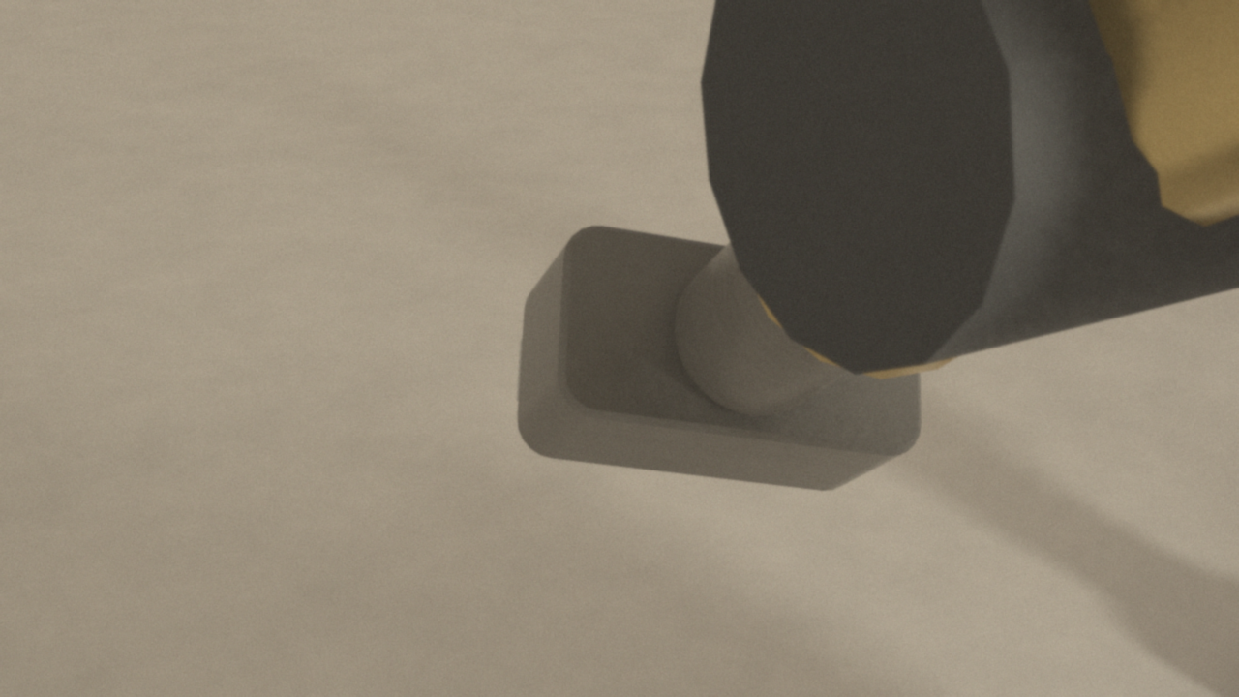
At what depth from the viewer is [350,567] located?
2.368 ft

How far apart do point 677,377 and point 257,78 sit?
1308 millimetres

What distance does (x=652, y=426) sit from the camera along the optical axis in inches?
16.47

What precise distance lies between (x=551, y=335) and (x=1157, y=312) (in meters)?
0.721

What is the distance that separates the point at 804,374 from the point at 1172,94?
152 mm

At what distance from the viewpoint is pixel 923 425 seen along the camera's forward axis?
87.5 cm

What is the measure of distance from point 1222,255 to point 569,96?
4.378ft

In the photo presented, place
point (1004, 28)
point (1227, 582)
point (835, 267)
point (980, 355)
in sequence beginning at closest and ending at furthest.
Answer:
point (1004, 28), point (835, 267), point (1227, 582), point (980, 355)

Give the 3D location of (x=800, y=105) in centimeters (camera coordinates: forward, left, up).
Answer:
(28.7, -3.2, 4.3)

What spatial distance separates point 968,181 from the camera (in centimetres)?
25.3

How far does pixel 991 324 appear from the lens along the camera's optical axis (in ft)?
0.875

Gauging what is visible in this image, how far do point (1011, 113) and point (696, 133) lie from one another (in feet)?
4.036

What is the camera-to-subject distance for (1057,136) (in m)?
0.248

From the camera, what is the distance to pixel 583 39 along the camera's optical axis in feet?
6.103

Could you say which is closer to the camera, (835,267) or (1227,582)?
(835,267)

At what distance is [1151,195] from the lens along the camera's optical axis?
0.863ft

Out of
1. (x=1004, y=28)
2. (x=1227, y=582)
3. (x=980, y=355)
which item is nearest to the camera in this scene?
(x=1004, y=28)

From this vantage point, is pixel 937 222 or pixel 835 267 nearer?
pixel 937 222

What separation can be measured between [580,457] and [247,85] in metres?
1.251

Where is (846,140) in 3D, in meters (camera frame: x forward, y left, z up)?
(0.278, -0.039, 0.036)

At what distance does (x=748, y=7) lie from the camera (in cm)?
29.5

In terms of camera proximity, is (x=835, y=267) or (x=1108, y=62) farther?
(x=835, y=267)

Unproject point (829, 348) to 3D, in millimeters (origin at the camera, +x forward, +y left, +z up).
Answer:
(293, -38, 0)
